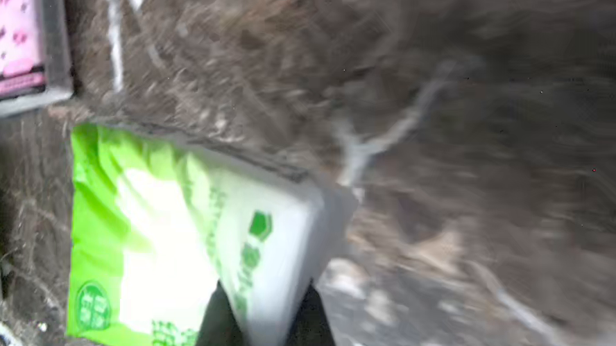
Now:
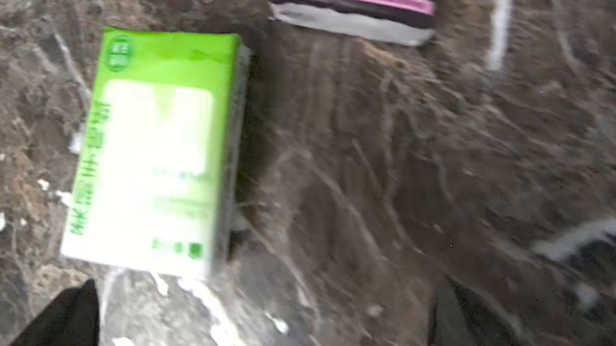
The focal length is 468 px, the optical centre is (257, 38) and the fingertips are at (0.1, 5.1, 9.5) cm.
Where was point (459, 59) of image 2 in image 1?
[100, 92]
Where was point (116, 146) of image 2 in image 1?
out of view
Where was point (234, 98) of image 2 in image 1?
out of view
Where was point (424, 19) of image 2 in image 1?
[40, 86]
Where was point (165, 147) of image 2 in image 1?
out of view
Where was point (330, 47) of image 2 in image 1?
[30, 120]
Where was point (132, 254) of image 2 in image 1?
out of view
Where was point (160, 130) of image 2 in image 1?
out of view
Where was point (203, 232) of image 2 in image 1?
out of view
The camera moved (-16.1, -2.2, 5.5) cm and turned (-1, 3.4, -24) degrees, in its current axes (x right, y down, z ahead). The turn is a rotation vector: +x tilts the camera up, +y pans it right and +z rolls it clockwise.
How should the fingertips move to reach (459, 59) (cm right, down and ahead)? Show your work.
Match in image 1: (100, 92)
Lens distortion: small
Without the rotation = (100, 92) rotated by (1, -3.4, 24) degrees = (62, 9)
Disparity in x = 62 − 459 = -397 px
Pixels from centre = 62 − 257 = -195 px
Depth = (focal length × move right − pixels from centre × move ahead) / disparity = (468 × (-16.1) − (-195) × 5.5) / (-397) = (-7534.8 − (-1072.5)) / (-397) = -6462.3 / (-397) = 16.3 cm
Right of the camera = (x − centre x) × depth / focal length = (459 − 257) × 16.3 / 468 = 7.0 cm
Down from the camera = (y − centre y) × depth / focal length = (59 − 38) × 16.3 / 468 = 0.7 cm
Offset = (right, down, depth) − fingertips = (7.0, 0.7, 16.3) − (0.1, 5.1, 9.5) = (6.9, -4.4, 6.8) cm
Between the fingers? no
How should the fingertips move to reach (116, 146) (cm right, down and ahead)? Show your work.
Match in image 1: out of view, so can't triangulate
Estimated depth ≈ 15.2 cm
Right of the camera ≈ -4.6 cm
Down from the camera ≈ 3.3 cm
Offset = (right, down, depth) − fingertips = (-4.6, 3.3, 15.2) − (0.1, 5.1, 9.5) = (-4.7, -1.8, 5.7) cm
Between the fingers? no
